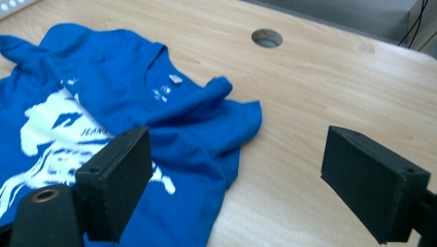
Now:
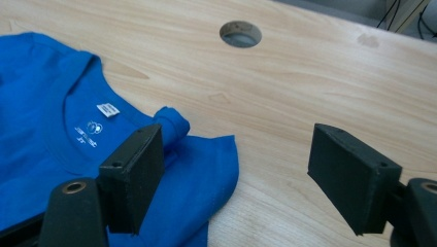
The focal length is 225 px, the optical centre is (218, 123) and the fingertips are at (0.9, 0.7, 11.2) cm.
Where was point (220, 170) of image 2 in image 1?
[248, 122]
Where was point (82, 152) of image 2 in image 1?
[158, 104]
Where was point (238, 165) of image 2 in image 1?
[261, 117]
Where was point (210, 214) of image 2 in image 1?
[240, 144]
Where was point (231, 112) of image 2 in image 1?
[257, 88]
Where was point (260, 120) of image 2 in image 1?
[277, 95]
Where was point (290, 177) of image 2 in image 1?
[296, 130]
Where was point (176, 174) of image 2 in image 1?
[218, 121]
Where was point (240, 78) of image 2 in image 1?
[265, 68]
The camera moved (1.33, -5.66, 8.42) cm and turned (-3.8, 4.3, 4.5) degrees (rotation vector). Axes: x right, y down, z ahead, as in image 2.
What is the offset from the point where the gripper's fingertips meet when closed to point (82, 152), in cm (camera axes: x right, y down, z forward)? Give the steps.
Same point in image 1: (158, 104)
Lens distortion: small
With the camera's turn undone = (158, 104) rotated by (3.8, -4.3, -4.5) degrees = (137, 94)
Disparity in y = 94 − 152 = -58 px
Pixels from centre = 94 − 123 = -29 px
Depth = (focal length × move down − pixels from centre × move ahead) ÷ disparity = (225 × (-5.66) − (-29) × 8.42) ÷ (-58) = (-1273.5 − (-244.18)) ÷ (-58) = -1029.32 ÷ (-58) = 17.7 cm
Right of the camera = (x − centre x) × depth ÷ focal length = (82 − 218) × 17.7 ÷ 225 = -10.7 cm
Down from the camera = (y − centre y) × depth ÷ focal length = (152 − 123) × 17.7 ÷ 225 = 2.3 cm
From the fingertips = (right, down, depth) − fingertips = (-10.7, 2.3, 17.7) − (0.9, 0.7, 11.2) = (-11.6, 1.6, 6.5) cm
Between the fingers? no
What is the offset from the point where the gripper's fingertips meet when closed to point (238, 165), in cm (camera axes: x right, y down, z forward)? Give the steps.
Same point in image 1: (261, 117)
Lens distortion: small
With the camera's turn undone = (261, 117) rotated by (3.8, -4.3, -4.5) degrees = (243, 100)
Disparity in y = 100 − 165 = -65 px
Pixels from centre = 100 − 123 = -23 px
Depth = (focal length × move down − pixels from centre × move ahead) ÷ disparity = (225 × (-5.66) − (-23) × 8.42) ÷ (-65) = (-1273.5 − (-193.66)) ÷ (-65) = -1079.84 ÷ (-65) = 16.6 cm
Right of the camera = (x − centre x) × depth ÷ focal length = (238 − 218) × 16.6 ÷ 225 = 1.5 cm
Down from the camera = (y − centre y) × depth ÷ focal length = (165 − 123) × 16.6 ÷ 225 = 3.1 cm
From the fingertips = (right, down, depth) − fingertips = (1.5, 3.1, 16.6) − (0.9, 0.7, 11.2) = (0.6, 2.4, 5.4) cm
Between the fingers? no
